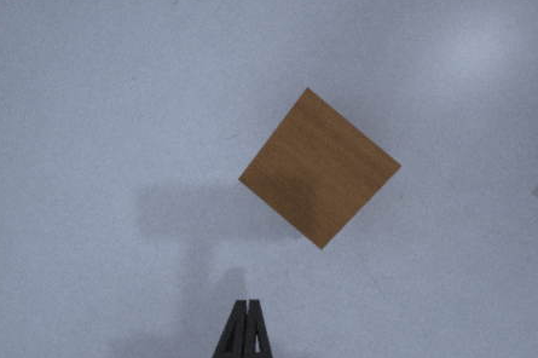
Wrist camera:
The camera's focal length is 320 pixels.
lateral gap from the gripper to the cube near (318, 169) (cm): right 2.7
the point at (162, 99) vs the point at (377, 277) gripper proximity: point at (377, 277)
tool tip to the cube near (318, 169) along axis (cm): 3.1
